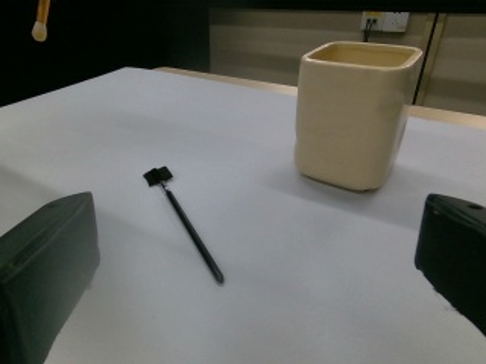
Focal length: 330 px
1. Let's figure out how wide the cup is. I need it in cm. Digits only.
8.8
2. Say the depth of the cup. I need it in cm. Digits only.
24.0
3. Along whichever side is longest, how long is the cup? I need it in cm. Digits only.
13.2
